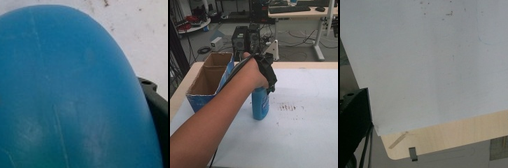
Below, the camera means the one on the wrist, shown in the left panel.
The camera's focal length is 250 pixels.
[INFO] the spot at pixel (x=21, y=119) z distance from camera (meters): 0.068
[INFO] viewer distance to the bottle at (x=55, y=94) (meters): 0.072
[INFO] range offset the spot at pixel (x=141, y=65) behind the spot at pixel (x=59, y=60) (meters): 0.160
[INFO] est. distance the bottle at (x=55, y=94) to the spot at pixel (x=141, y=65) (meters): 0.176
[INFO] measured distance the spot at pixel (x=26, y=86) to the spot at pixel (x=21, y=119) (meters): 0.010
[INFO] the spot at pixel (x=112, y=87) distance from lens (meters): 0.080
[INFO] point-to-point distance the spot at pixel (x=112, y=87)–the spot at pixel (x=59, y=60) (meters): 0.018
